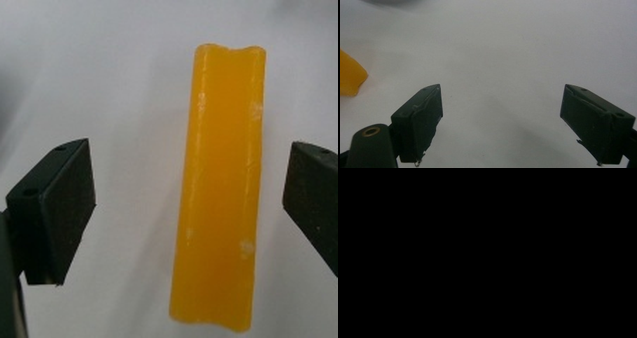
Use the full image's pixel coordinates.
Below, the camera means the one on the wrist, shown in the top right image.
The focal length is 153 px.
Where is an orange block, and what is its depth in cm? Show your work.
Pixel: (350, 78)
Edge pixels: (354, 59), (354, 96)
Size in the image = 96 - 59 = 37 px
Actual size: about 3.5 cm
Distance from the camera = focal length * actual size / size in the image = 153 * 3.5 / 37 = 14.5 cm
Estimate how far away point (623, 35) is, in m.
0.187
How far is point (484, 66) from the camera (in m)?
0.161
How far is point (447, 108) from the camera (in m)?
0.138
